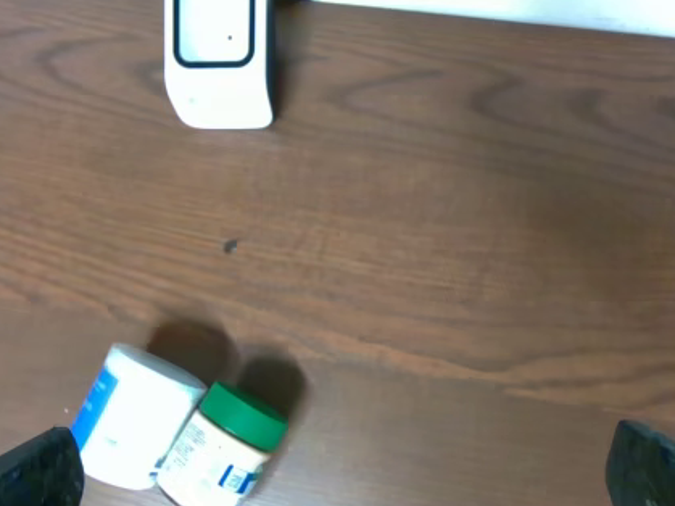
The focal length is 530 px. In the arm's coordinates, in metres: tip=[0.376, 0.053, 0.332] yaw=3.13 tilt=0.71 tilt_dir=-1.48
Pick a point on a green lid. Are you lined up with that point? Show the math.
Green lid: pixel (231, 408)
Going straight down, the gripper lands at: (373, 440)
Offset right in the image ≈ -0.101 m
Offset up in the image ≈ 0.023 m
Image right, in the arm's axes = (cos(yaw), sin(yaw)) = (cos(3.13), sin(3.13)) = (-1.000, 0.012)
Image up, in the arm's axes = (-sin(yaw), cos(yaw)) = (-0.012, -1.000)
Move = offset right × image right + offset up × image up = -0.101 × (-1.000, 0.012) + 0.023 × (-0.012, -1.000) = (0.101, -0.024) m
New position = tip + move = (0.376, 0.053) + (0.101, -0.024) = (0.477, 0.029) m
Length of the move = √(0.101² + (-0.024)²) = 0.104 m
Lined up (within 0.02 m)? 0.104 ≥ 0.02, so no
